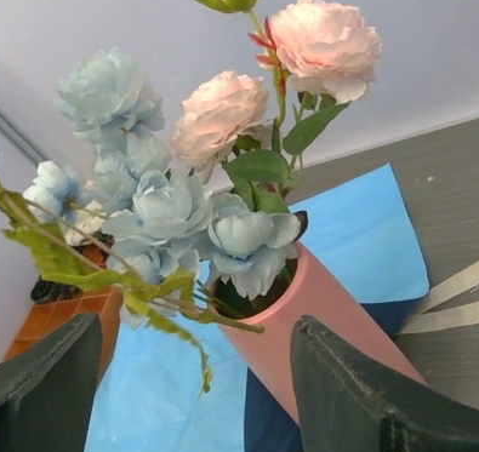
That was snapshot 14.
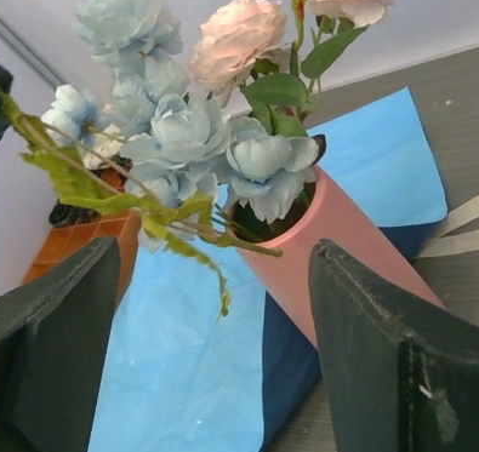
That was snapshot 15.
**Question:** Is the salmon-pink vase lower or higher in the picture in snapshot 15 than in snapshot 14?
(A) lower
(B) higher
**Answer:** B

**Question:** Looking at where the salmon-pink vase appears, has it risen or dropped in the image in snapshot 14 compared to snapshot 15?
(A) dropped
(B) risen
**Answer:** A

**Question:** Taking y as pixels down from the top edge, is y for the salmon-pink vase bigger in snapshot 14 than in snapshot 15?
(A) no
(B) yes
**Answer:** B

